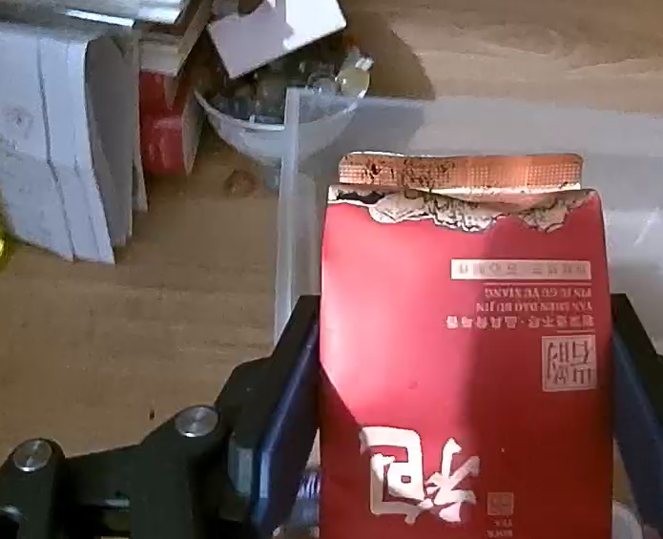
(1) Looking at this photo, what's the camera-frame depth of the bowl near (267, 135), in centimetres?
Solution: That's 31.6 centimetres.
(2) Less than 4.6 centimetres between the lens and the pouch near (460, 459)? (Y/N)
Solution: N
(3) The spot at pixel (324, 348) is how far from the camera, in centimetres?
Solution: Estimated at 10.6 centimetres.
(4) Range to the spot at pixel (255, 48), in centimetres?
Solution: 30.4 centimetres or so.
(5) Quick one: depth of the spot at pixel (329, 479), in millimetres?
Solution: Maybe 99 millimetres.
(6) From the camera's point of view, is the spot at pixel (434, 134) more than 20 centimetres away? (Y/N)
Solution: Y
